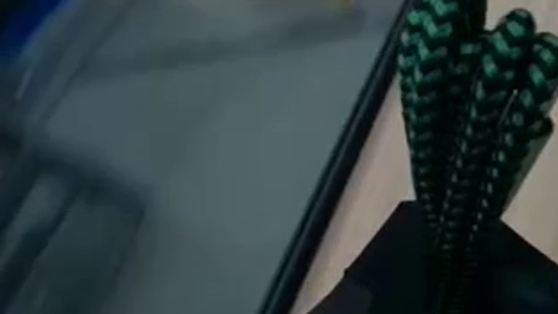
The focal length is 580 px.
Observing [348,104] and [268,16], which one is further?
[268,16]

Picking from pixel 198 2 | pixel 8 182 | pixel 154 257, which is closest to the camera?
pixel 154 257

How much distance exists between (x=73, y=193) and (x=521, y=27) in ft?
11.927

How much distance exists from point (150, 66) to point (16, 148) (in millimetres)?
1190

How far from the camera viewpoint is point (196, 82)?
3633 millimetres

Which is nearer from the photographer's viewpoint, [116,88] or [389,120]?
[389,120]

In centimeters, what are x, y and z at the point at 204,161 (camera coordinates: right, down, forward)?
(-35.6, 2.0, 301.9)

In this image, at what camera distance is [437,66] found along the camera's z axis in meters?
0.076

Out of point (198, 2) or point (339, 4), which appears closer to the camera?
point (339, 4)

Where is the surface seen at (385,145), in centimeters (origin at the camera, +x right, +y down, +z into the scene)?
(10.5, -1.1, 55.6)

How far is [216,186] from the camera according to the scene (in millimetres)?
2786

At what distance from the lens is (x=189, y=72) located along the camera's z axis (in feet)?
12.514

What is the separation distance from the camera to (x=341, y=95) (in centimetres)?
246.5

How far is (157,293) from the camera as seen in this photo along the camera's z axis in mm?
2626

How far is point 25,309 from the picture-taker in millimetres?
3118

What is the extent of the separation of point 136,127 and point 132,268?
4.105ft

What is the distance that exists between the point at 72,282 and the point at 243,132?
1.122m

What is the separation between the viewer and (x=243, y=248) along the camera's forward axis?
7.778 ft

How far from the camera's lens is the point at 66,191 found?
3.502 m

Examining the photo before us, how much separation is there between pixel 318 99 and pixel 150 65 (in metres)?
2.159

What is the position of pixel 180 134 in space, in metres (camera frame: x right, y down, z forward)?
(-0.524, -0.127, 3.382)

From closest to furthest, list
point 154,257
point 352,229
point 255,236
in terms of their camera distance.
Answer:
1. point 352,229
2. point 255,236
3. point 154,257

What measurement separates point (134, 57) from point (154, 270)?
86.22 inches
